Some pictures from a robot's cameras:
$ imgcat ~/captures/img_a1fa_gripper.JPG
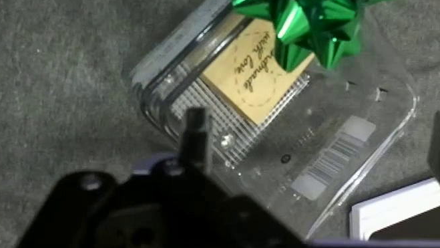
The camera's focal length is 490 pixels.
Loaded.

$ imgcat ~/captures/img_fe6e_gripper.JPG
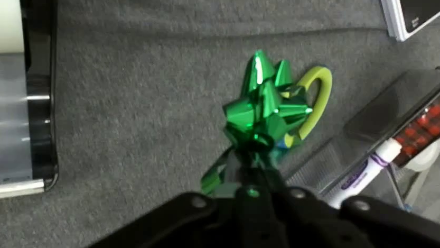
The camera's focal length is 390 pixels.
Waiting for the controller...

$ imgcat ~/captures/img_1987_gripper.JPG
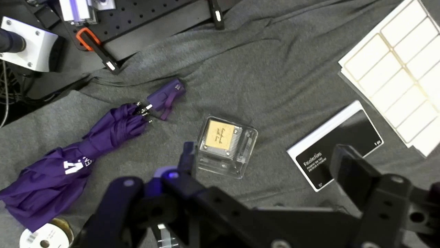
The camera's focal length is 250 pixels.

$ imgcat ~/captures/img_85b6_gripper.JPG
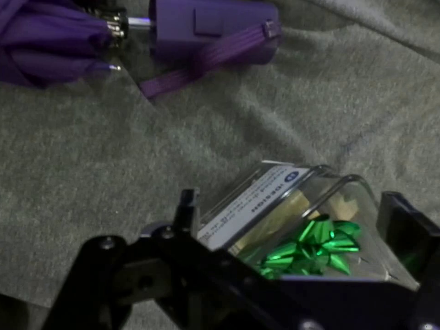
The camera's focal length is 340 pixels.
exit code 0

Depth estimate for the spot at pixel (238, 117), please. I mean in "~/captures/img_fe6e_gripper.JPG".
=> Its depth is about 16.1 centimeters.
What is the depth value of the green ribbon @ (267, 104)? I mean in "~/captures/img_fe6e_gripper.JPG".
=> I'd estimate 15.9 centimeters.
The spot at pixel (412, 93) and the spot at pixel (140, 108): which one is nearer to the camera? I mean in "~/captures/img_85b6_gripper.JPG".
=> The spot at pixel (140, 108) is nearer.
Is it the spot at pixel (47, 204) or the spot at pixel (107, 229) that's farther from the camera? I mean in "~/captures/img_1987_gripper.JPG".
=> The spot at pixel (47, 204) is farther.
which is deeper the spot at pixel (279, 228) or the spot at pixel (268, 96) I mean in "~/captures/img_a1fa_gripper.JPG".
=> Farther: the spot at pixel (268, 96)
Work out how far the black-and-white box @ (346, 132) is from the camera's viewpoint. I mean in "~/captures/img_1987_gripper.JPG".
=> Roughly 58.0 centimeters.
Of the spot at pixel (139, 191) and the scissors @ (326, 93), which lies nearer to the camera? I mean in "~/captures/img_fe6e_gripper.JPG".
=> The spot at pixel (139, 191) is closest.
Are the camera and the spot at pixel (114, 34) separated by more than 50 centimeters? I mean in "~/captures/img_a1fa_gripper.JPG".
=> no
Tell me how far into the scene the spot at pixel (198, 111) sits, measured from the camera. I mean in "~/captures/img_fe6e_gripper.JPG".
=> I'd say 32.2 centimeters.
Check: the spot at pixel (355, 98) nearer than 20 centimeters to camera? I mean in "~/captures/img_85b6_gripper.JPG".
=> no
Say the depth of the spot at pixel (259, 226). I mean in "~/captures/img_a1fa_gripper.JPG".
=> Roughly 9.3 centimeters.
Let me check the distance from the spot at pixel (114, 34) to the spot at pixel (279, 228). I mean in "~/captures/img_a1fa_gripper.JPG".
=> Just about 19.7 centimeters.
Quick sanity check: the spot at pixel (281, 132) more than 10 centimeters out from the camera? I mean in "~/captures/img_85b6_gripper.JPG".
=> yes
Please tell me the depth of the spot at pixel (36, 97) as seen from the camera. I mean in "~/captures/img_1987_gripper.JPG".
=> That's 50.7 centimeters.
